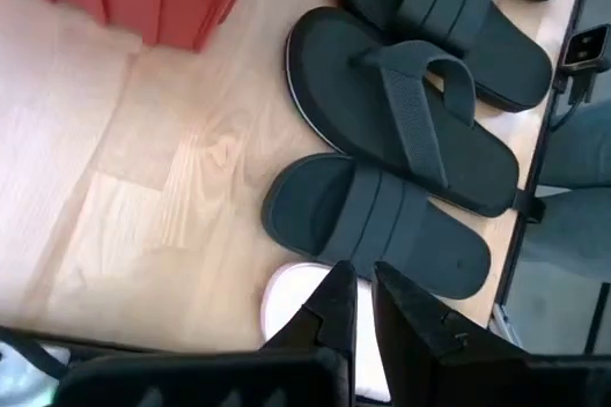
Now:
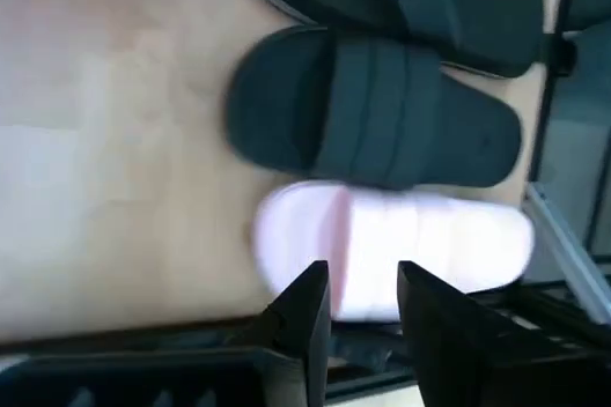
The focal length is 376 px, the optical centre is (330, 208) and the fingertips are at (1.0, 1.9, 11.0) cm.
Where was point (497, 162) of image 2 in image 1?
[468, 280]
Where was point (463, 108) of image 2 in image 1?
[443, 231]
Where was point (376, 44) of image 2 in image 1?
[383, 174]
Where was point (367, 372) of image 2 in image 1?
out of view
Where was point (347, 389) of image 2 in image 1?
out of view
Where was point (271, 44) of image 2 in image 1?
[310, 161]
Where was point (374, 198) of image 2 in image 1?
[362, 286]
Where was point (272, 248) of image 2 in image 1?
[277, 308]
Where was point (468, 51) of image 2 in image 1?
[452, 191]
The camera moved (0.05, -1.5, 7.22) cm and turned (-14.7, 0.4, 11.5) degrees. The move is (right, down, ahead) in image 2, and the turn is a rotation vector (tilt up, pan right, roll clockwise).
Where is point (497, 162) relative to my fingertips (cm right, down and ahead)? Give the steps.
Match in image 1: (468, 280)
Lens distortion: small
Corrected for the turn = (468, 280) rotated by (14.7, -0.4, -11.5) degrees = (466, 155)
Parallax in x = 466 - 497 = -31 px
Pixels from centre = 466 - 330 = 136 px
Depth = (focal length * move right - pixels from centre * move ahead) / parallax = (376 * 0.05 - 136 * 7.22) / (-31) = (18.8 - 981.92) / (-31) = -963.12 / (-31) = 31.1 cm
Right of the camera = (x - centre x) * depth / focal length = (497 - 330) * 31.1 / 376 = 13.8 cm
Down from the camera = (y - centre y) * depth / focal length = (162 - 208) * 31.1 / 376 = -3.8 cm
Offset = (right, down, depth) - fingertips = (13.8, -3.8, 31.1) - (1.0, 1.9, 11.0) = (12.8, -5.7, 20.1) cm
Would the fingertips close on that exact spot? no
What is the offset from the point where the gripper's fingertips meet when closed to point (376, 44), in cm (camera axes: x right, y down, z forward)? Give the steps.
Match in image 1: (383, 174)
Lens distortion: small, but the shift is too small to rely on once the turn is undone
Depth: about 22.6 cm
Right of the camera = (x - centre x) * depth / focal length = (376 - 330) * 22.6 / 376 = 2.8 cm
Down from the camera = (y - centre y) * depth / focal length = (44 - 208) * 22.6 / 376 = -9.9 cm
Offset = (right, down, depth) - fingertips = (2.8, -9.9, 22.6) - (1.0, 1.9, 11.0) = (1.8, -11.8, 11.6) cm
Would the fingertips close on that exact spot? no
